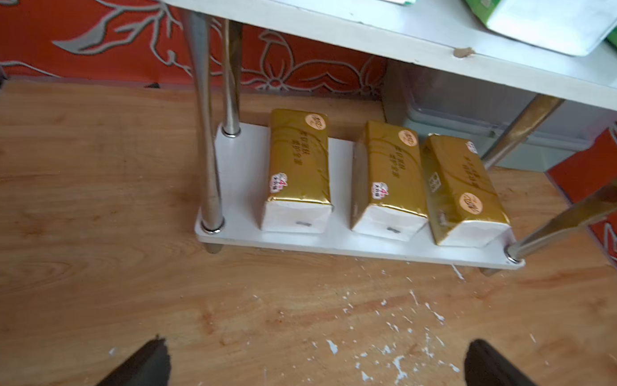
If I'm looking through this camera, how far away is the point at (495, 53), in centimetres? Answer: 18.8 cm
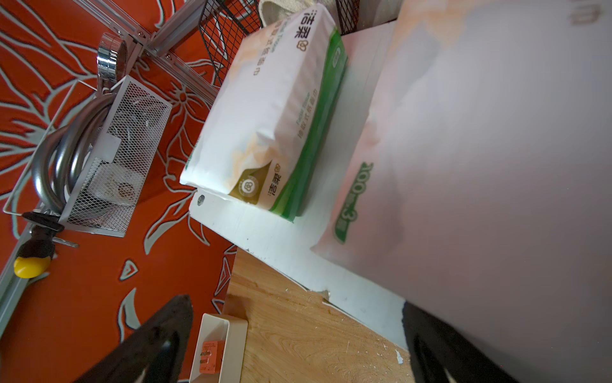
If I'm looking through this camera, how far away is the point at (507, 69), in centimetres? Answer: 6.5 cm
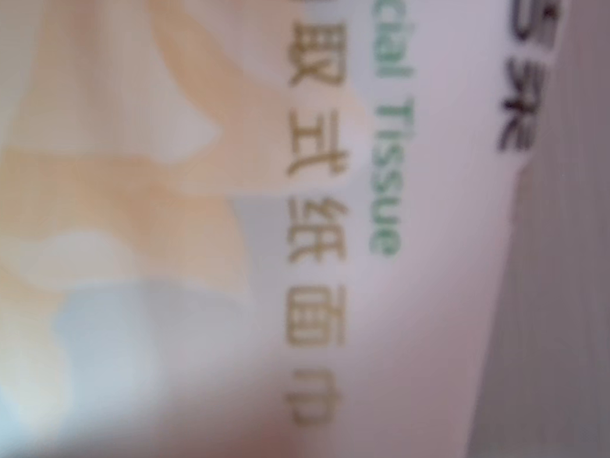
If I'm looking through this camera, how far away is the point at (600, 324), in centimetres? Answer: 13.1 cm
